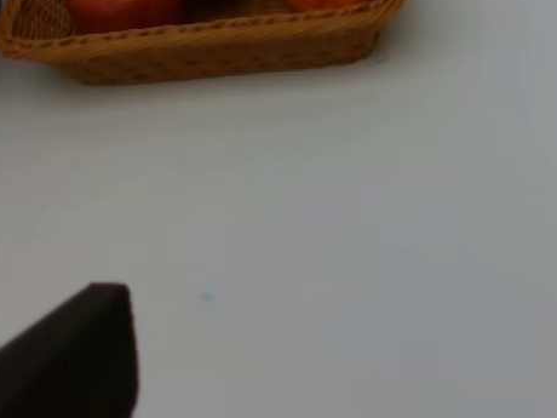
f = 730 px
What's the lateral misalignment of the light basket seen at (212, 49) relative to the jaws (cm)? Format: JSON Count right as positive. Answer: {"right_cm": -11.8}
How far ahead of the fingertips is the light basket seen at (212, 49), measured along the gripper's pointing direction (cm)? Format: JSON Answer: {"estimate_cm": 39.0}
